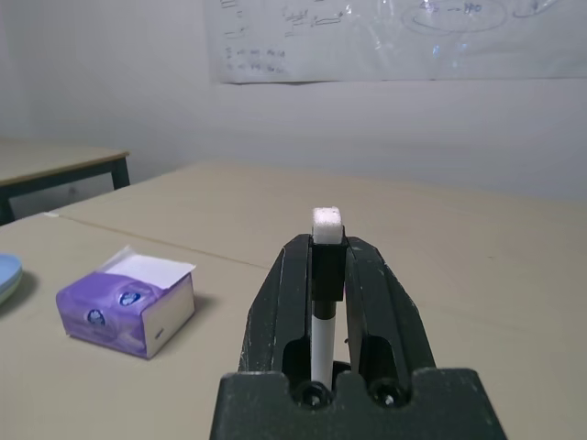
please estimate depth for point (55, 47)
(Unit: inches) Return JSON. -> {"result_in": 76.4}
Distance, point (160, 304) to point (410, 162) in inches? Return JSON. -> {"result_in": 45.2}
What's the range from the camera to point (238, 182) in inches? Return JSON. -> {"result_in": 41.6}
